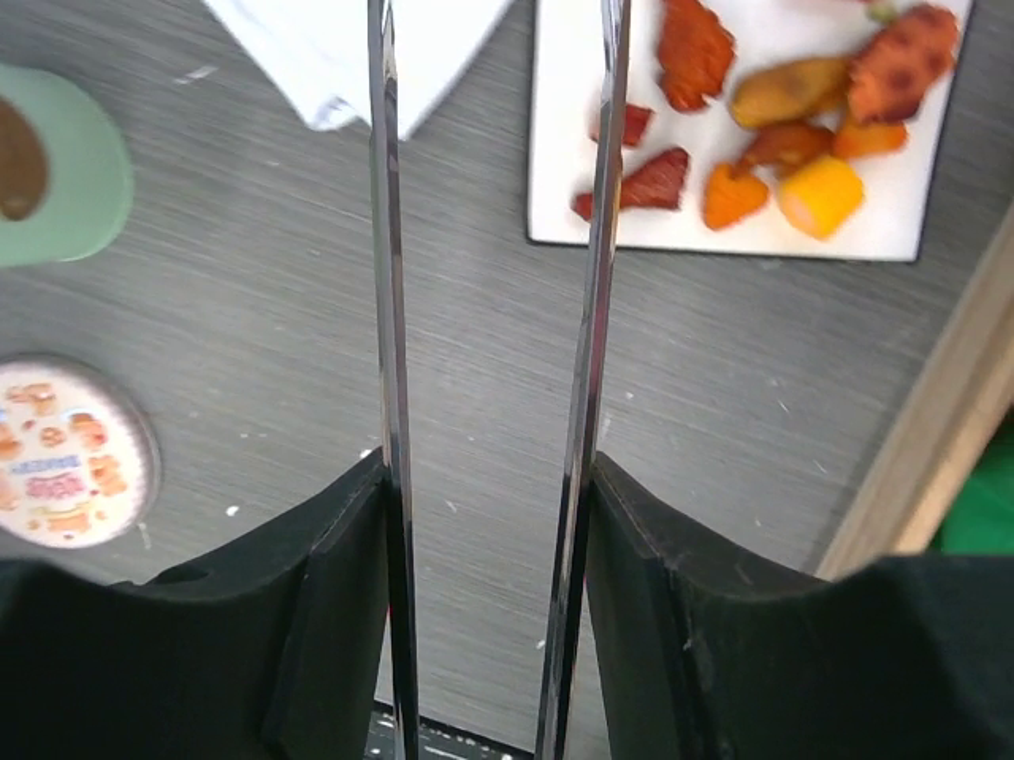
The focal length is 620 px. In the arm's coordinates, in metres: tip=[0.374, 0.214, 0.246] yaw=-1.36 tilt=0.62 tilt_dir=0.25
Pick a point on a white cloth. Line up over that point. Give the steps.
White cloth: at (308, 43)
Where the gripper would land: (506, 321)
Offset right in the image ≈ -0.102 m
Offset up in the image ≈ 0.149 m
Image right, in the arm's axes = (cos(yaw), sin(yaw)) = (cos(-1.36), sin(-1.36)) = (0.209, -0.978)
Image up, in the arm's axes = (-sin(yaw), cos(yaw)) = (0.978, 0.209)
Move = offset right * image right + offset up * image up = -0.102 * (0.209, -0.978) + 0.149 * (0.978, 0.209) = (0.124, 0.131) m
Goal = tip + move = (0.374, 0.214) + (0.124, 0.131) = (0.498, 0.345) m
Distance to move = sqrt(0.124^2 + 0.131^2) = 0.180 m
Lined up to begin with (within 0.02 m)? 0.180 >= 0.02, so no
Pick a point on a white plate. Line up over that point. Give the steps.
White plate: at (777, 30)
Where the gripper would land: (506, 321)
Offset right in the image ≈ 0.138 m
Offset up in the image ≈ 0.153 m
Image right, in the arm's axes = (cos(yaw), sin(yaw)) = (cos(-1.36), sin(-1.36)) = (0.209, -0.978)
Image up, in the arm's axes = (-sin(yaw), cos(yaw)) = (0.978, 0.209)
Move = offset right * image right + offset up * image up = 0.138 * (0.209, -0.978) + 0.153 * (0.978, 0.209) = (0.178, -0.103) m
Goal = tip + move = (0.374, 0.214) + (0.178, -0.103) = (0.552, 0.111) m
Distance to move = sqrt(0.178^2 + (-0.103)^2) = 0.206 m
Lined up to begin with (within 0.02 m)? 0.206 >= 0.02, so no
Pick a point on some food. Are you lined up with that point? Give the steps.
Food: at (694, 51)
Where the gripper would land: (506, 321)
Offset right in the image ≈ 0.092 m
Offset up in the image ≈ 0.138 m
Image right, in the arm's axes = (cos(yaw), sin(yaw)) = (cos(-1.36), sin(-1.36)) = (0.209, -0.978)
Image up, in the arm's axes = (-sin(yaw), cos(yaw)) = (0.978, 0.209)
Move = offset right * image right + offset up * image up = 0.092 * (0.209, -0.978) + 0.138 * (0.978, 0.209) = (0.154, -0.061) m
Goal = tip + move = (0.374, 0.214) + (0.154, -0.061) = (0.528, 0.153) m
Distance to move = sqrt(0.154^2 + (-0.061)^2) = 0.166 m
Lined up (within 0.02 m)? 0.166 >= 0.02, so no
